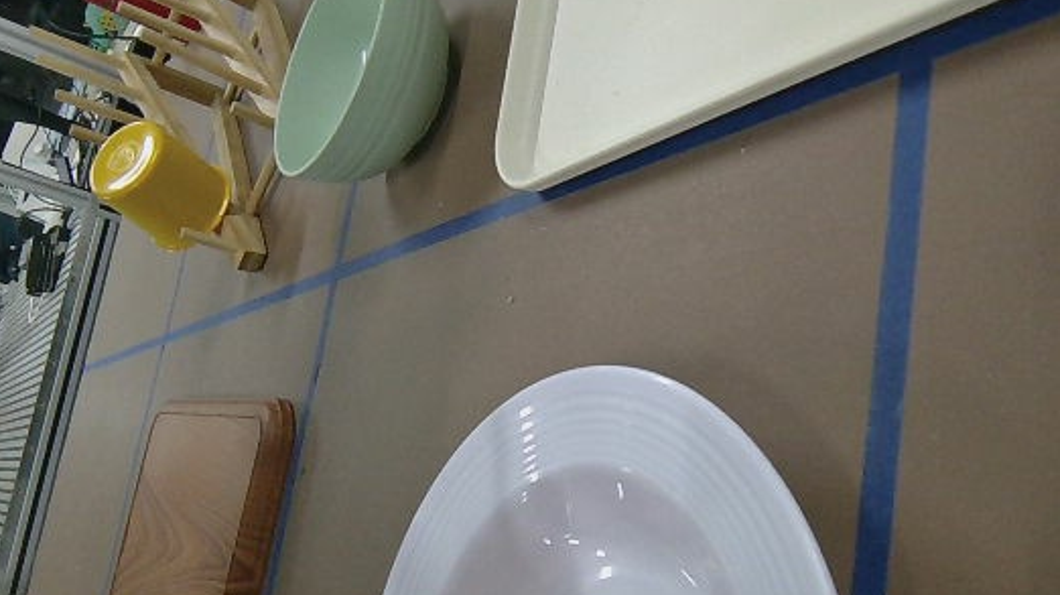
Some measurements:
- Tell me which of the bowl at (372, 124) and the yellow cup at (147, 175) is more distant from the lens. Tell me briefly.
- Farther: the yellow cup
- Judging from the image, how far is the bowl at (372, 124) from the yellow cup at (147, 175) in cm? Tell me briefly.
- Roughly 27.5 cm.
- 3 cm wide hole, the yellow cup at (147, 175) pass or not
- No.
